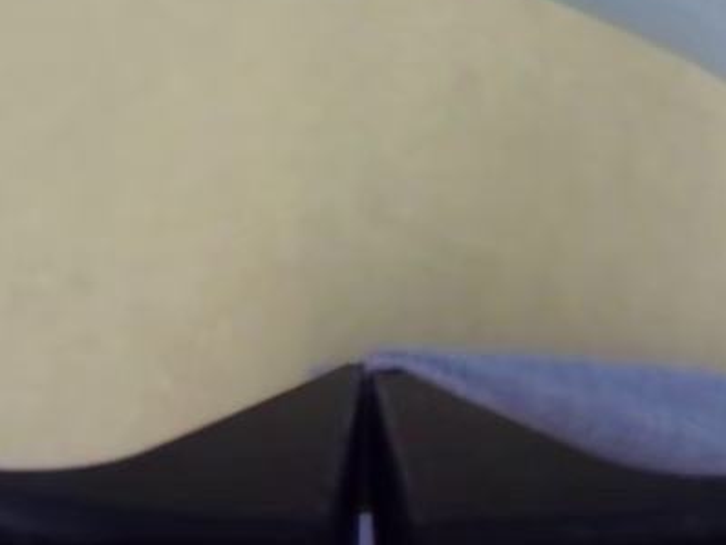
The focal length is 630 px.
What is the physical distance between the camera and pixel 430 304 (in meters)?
0.236

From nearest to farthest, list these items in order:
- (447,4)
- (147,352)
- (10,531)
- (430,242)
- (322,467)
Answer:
(10,531) < (322,467) < (147,352) < (430,242) < (447,4)

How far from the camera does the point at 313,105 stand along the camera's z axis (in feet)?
0.803

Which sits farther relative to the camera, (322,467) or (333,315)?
(333,315)

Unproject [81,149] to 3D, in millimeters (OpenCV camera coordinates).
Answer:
(-106, -45, 218)

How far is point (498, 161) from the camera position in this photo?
0.258 metres

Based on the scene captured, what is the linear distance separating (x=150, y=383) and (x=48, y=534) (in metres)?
0.175

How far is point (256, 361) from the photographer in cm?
21.6

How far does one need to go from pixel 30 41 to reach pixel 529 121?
219 mm

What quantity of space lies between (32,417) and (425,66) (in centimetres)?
21.0

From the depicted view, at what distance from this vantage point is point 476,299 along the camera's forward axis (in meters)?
0.240

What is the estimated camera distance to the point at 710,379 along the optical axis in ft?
0.818

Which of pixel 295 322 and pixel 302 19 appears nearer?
pixel 295 322

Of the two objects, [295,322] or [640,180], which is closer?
[295,322]

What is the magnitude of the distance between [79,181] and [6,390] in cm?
8.1

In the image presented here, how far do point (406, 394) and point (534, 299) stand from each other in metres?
0.175

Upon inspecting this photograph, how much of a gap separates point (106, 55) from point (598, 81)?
0.227m

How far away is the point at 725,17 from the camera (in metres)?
0.394

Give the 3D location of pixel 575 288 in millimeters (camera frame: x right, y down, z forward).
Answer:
(88, 7, 252)

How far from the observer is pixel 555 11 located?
0.289 meters

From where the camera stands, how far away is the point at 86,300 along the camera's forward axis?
8.12 inches

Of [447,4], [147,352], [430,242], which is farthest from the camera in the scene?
[447,4]

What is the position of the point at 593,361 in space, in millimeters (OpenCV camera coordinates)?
(93, 37, 243)
